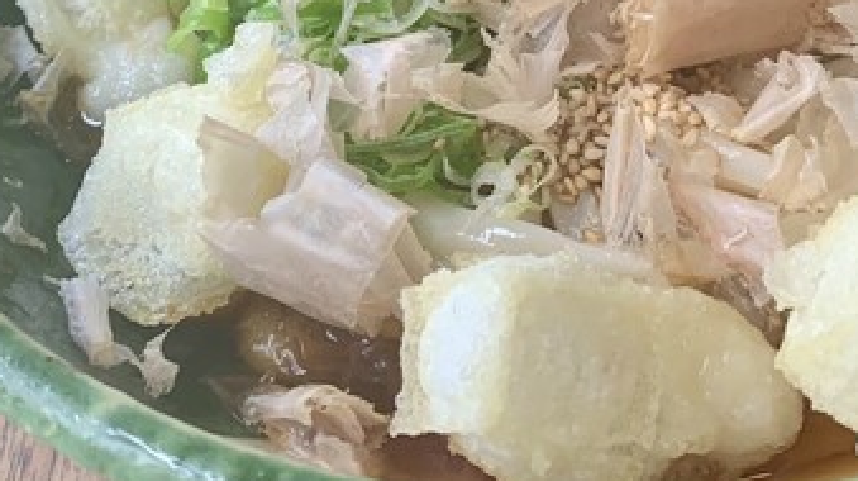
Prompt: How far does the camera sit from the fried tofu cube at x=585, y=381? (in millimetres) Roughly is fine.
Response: 285

